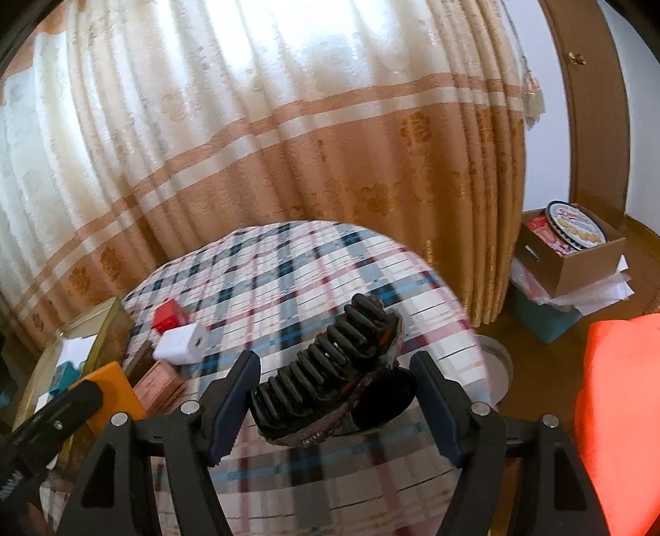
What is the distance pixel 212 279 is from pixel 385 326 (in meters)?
0.309

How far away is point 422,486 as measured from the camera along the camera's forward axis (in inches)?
3.33

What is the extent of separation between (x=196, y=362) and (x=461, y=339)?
0.723 ft

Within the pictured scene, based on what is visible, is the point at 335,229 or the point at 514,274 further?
the point at 514,274

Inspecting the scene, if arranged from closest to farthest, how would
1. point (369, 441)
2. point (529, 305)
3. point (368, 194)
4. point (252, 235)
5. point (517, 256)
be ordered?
1. point (369, 441)
2. point (252, 235)
3. point (368, 194)
4. point (529, 305)
5. point (517, 256)

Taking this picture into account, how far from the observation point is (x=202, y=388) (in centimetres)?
18.7

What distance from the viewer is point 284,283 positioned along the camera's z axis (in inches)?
10.82

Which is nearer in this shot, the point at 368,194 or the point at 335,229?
the point at 335,229

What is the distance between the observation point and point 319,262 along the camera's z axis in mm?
280

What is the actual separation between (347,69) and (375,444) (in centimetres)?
56.9

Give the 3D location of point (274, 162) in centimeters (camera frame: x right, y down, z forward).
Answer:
(-10.3, -19.7, 45.5)

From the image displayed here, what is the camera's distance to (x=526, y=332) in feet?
2.267

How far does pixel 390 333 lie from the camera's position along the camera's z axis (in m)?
0.092

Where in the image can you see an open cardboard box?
(575, 256)

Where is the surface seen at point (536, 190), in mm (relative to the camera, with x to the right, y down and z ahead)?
(723, -289, 688)

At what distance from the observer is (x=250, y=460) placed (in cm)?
12.4

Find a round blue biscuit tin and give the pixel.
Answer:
[577,226]

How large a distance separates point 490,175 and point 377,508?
62.8 cm

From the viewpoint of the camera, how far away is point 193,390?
0.612ft
